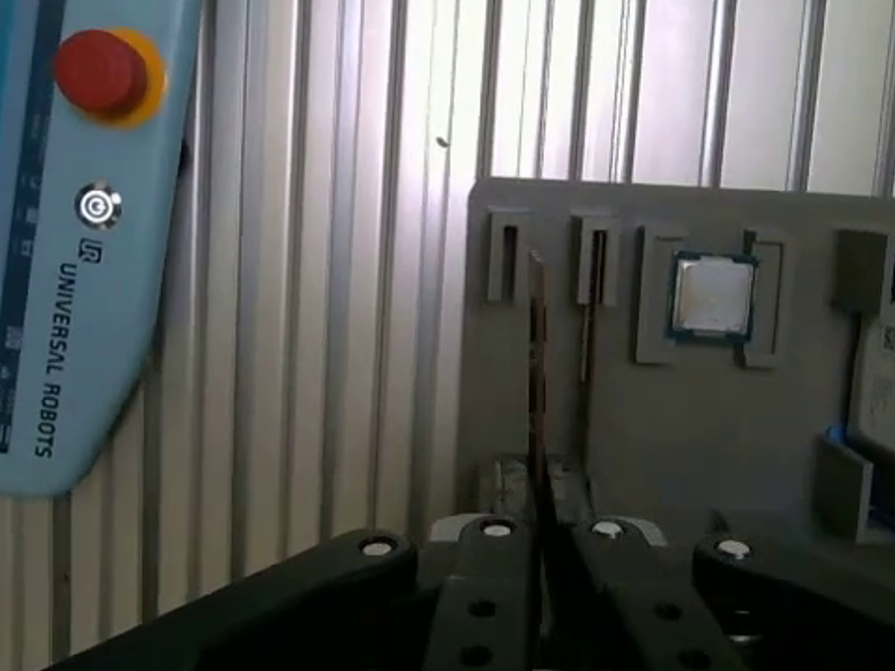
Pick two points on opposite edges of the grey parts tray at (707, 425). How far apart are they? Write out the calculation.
True size ~ 14.5 cm
Edge pixels: (688, 516), (705, 189)
Apparent size = sqrt((705 - 688)**2 + (516 - 189)**2) = 327 px
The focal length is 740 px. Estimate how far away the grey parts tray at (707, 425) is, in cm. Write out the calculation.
Distance from the camera = focal length * true size / apparent size = 740 * 14.5 / 327 = 32.8 cm
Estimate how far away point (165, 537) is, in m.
0.330
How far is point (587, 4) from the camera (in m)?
0.314
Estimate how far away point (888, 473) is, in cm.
29.5
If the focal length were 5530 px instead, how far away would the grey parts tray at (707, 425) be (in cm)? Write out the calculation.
Distance from the camera = focal length * true size / apparent size = 5530 * 14.5 / 327 = 245.2 cm
